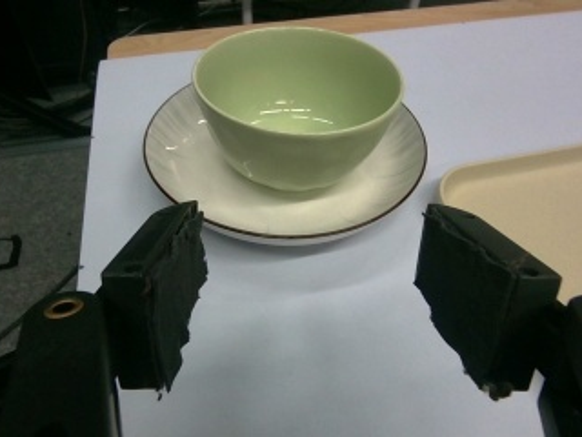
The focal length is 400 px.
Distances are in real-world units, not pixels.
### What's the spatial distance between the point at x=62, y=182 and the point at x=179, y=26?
79.4 cm

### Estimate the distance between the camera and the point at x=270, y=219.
23.4 cm

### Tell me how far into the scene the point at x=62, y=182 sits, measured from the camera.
111.8 cm

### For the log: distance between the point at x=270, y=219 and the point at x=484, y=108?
22.1 cm

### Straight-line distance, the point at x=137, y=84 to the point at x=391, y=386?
31.3 cm

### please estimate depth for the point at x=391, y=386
18.1 cm

